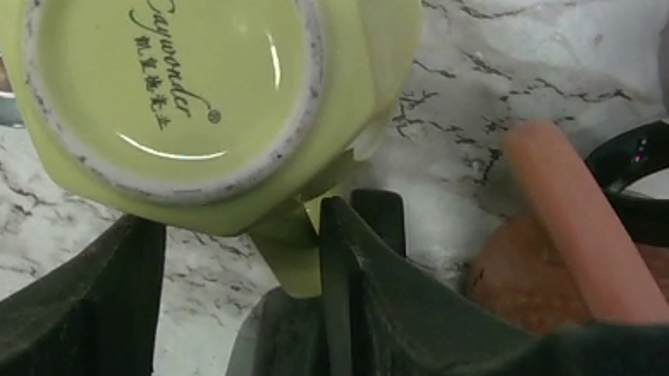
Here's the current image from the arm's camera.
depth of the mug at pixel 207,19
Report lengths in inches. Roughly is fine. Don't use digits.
four inches
